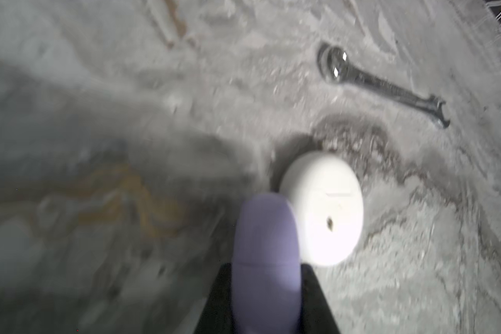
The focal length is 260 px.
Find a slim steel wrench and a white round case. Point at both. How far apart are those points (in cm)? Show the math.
Slim steel wrench: at (382, 84), depth ≈ 20.0 cm
White round case: at (323, 209), depth ≈ 11.6 cm
Gap in the image plane ≈ 9.2 cm
Depth gap = 20.0 - 11.6 = 8.4 cm
Distance = √(gap in the image plane² + depth gap²) = √(9.2² + 8.4²) = 12.5 cm
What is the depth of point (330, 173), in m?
0.121
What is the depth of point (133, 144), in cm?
9.3
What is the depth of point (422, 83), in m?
0.245
